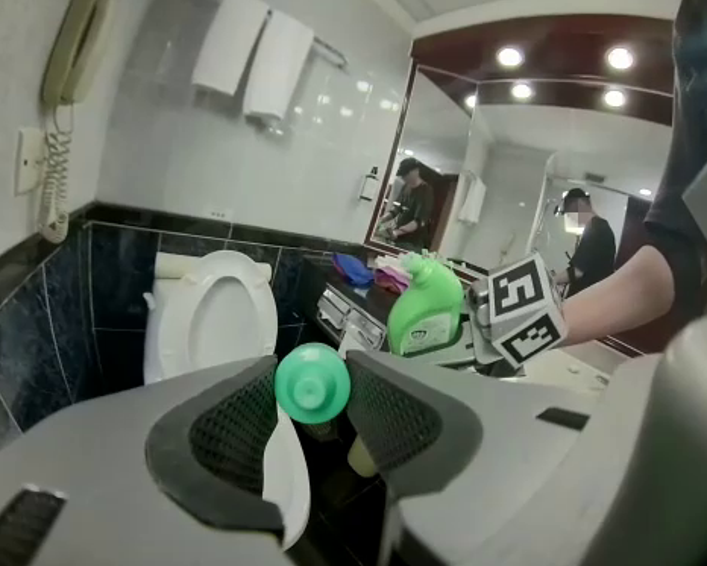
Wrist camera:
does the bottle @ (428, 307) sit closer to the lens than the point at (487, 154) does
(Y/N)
Y
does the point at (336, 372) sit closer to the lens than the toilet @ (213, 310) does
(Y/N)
Y
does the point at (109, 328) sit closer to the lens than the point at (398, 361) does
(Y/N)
N
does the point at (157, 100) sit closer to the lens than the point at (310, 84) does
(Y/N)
Y
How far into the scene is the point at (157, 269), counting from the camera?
roughly 54.8 centimetres
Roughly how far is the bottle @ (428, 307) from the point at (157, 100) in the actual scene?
roughly 83.9 centimetres
